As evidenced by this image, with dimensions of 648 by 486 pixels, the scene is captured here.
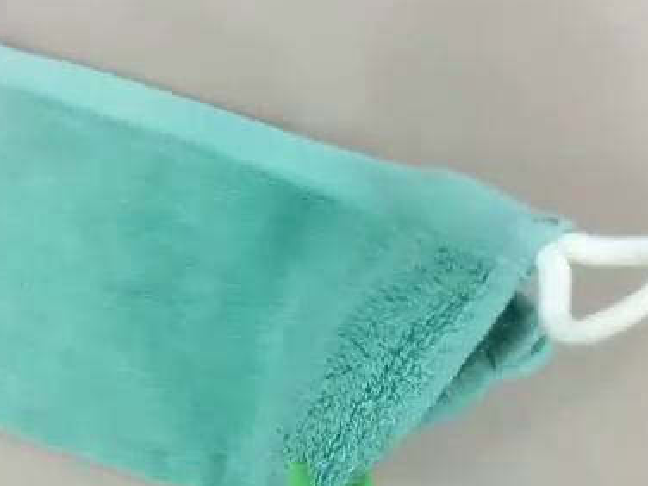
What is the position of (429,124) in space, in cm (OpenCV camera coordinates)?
(5.1, -5.7, 29.5)

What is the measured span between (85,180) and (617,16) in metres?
0.289

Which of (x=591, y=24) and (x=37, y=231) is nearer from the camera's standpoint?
(x=37, y=231)

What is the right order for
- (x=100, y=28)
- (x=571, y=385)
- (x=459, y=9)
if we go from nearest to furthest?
(x=100, y=28) → (x=459, y=9) → (x=571, y=385)

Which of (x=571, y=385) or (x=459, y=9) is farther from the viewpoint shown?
(x=571, y=385)

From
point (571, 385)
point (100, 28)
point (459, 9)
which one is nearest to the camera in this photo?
point (100, 28)

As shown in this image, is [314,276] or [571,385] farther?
[571,385]

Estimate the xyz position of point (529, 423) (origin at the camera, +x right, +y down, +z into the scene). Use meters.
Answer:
(0.113, 0.097, 0.318)

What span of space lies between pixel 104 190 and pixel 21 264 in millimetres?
54

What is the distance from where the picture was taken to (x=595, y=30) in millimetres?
303

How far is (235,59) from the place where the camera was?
11.03 inches

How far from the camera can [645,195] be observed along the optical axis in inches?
12.42

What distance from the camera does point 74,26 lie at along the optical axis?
26.8 centimetres

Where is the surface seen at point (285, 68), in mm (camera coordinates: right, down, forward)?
(-18, -82, 284)

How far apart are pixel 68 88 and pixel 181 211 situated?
0.080 meters

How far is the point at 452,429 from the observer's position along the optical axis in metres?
0.312

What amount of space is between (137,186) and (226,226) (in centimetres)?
4.5

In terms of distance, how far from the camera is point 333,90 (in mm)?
288

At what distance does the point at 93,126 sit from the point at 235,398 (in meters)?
0.145

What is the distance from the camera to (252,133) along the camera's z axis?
0.917 feet

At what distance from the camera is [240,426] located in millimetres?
291

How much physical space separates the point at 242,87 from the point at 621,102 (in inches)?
7.86

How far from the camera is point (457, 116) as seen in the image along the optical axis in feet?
0.974
